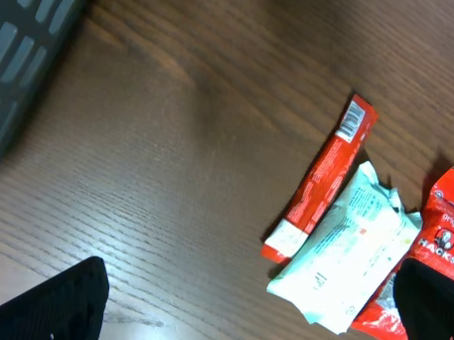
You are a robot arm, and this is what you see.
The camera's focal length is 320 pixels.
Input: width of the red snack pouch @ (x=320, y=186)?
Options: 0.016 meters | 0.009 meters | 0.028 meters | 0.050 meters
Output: 0.028 meters
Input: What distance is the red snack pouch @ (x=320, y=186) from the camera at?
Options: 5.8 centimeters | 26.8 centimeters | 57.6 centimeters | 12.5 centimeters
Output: 26.8 centimeters
